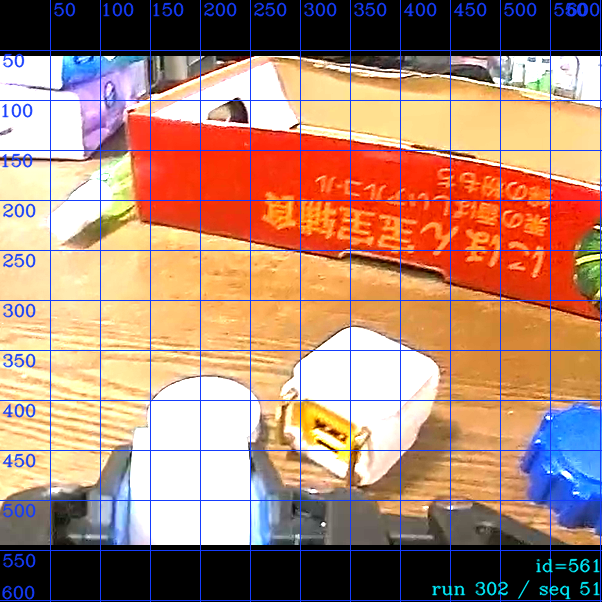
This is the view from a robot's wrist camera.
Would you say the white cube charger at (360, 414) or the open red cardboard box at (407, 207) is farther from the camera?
open red cardboard box
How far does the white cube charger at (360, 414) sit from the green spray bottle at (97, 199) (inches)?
9.3
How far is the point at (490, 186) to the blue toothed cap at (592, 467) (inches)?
5.9
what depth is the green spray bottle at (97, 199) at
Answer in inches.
14.3
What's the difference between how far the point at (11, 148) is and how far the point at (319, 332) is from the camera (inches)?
7.5
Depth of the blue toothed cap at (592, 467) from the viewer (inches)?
7.9
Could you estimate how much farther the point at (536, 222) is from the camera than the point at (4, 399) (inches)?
2.4
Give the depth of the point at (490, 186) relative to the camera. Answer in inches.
11.7
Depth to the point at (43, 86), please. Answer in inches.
17.7
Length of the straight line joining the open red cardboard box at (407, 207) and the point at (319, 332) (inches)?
3.2
